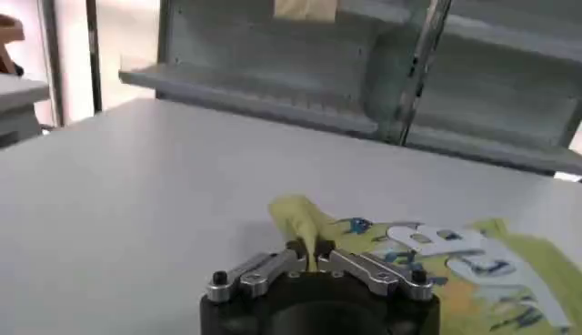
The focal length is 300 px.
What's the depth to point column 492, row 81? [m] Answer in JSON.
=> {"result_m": 1.33}
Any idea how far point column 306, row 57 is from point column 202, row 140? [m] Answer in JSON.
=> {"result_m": 1.01}
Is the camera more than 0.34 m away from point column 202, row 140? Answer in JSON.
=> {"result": true}
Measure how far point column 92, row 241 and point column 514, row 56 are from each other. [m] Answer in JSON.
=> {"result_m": 1.63}
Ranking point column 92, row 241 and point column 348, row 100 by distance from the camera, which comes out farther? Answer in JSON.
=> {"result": "point column 348, row 100"}
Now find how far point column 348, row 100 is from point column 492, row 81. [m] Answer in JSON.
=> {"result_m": 0.65}
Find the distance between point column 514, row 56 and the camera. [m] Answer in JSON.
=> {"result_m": 1.28}
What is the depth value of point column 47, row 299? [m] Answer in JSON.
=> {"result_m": 0.17}
